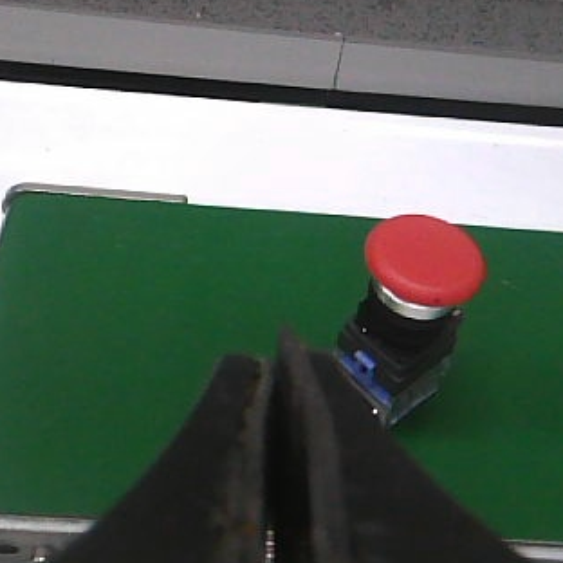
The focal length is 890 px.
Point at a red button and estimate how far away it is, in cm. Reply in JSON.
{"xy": [421, 257], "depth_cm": 28.3}
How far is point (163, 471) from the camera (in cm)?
8.1
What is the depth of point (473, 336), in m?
0.359
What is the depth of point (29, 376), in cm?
32.4
